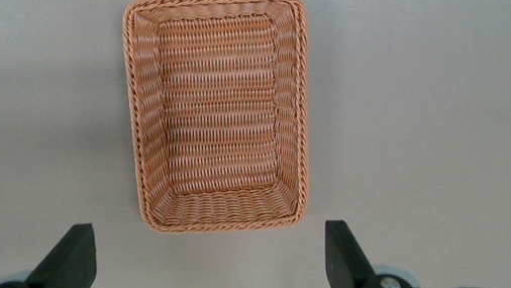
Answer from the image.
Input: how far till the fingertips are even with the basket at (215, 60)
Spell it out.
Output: four hundred twenty-nine millimetres
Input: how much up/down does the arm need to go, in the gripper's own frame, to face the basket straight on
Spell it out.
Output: fifty millimetres up
